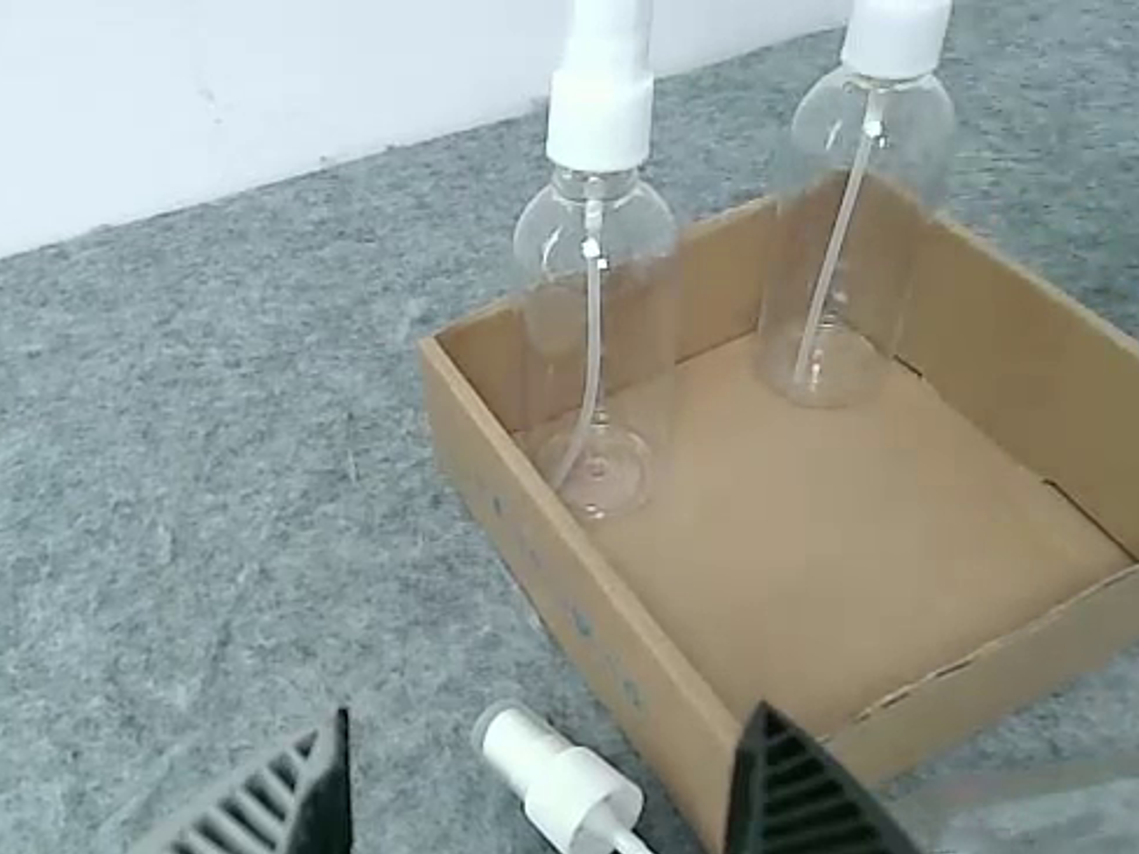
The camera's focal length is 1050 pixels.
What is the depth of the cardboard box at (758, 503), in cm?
29.1
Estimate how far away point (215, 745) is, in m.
0.303
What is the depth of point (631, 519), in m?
0.339
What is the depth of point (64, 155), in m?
0.470
